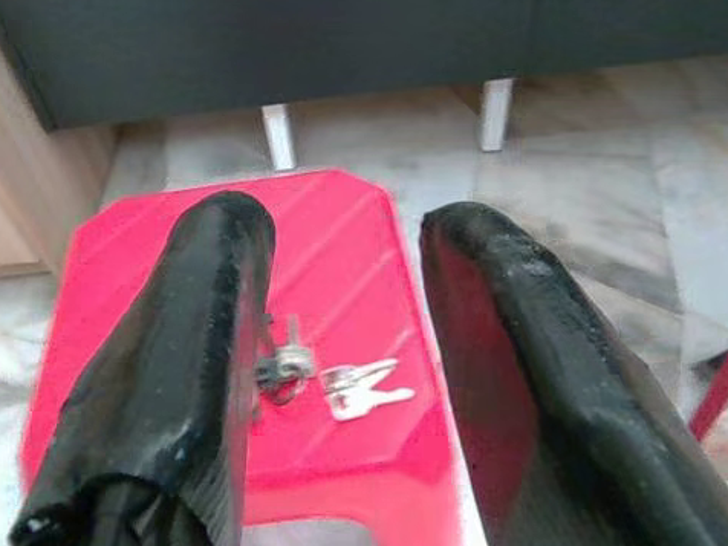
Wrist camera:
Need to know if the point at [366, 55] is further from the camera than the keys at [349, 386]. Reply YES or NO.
YES
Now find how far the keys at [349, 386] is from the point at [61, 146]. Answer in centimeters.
84.3 cm
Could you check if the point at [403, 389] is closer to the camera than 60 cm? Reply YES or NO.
YES
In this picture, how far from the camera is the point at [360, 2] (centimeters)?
85.5 cm
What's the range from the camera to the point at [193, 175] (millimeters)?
1204 mm
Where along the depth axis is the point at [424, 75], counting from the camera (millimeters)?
956 mm
